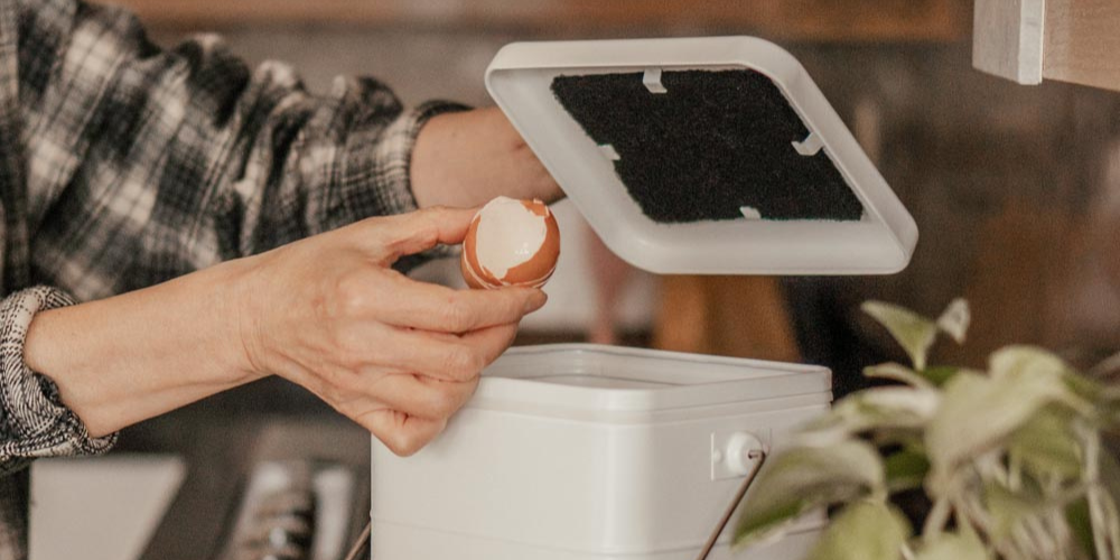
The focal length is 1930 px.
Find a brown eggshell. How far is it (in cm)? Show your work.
Location: (522, 270)
Edges: (463, 273), (559, 241)
Span in pixels = sqrt((559 - 463)^2 + (273 - 241)^2) = 101 px
Physical span: about 4.3 cm
Distance from the camera = focal length * physical span / span in pixels = 1930 * 4.3 / 101 = 82.2 cm
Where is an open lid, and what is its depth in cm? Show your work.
Location: (705, 155)
Edges: (486, 71), (916, 239)
Span in pixels = sqrt((916 - 486)^2 + (239 - 71)^2) = 462 px
Physical span: about 21.1 cm
Distance from the camera = focal length * physical span / span in pixels = 1930 * 21.1 / 462 = 88.1 cm
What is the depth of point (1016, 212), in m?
0.982
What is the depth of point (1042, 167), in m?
0.963
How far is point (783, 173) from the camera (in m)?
0.870
